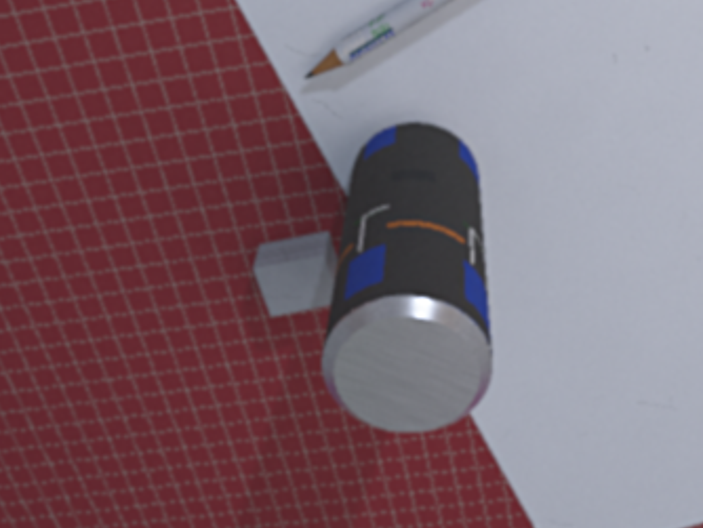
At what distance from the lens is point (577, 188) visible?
424mm

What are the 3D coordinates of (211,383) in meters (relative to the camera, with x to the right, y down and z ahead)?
(-0.067, 0.057, 0.495)

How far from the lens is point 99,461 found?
1.731ft

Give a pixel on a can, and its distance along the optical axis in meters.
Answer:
[411,285], 0.309 meters

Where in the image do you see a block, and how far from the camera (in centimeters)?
[297, 272], 43.4 centimeters

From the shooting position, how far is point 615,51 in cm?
39.2

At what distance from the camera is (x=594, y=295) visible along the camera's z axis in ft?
1.48

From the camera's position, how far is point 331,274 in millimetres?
435

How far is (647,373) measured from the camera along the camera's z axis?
47.3cm

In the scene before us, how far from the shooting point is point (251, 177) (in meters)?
0.43

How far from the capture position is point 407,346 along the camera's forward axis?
30.8cm
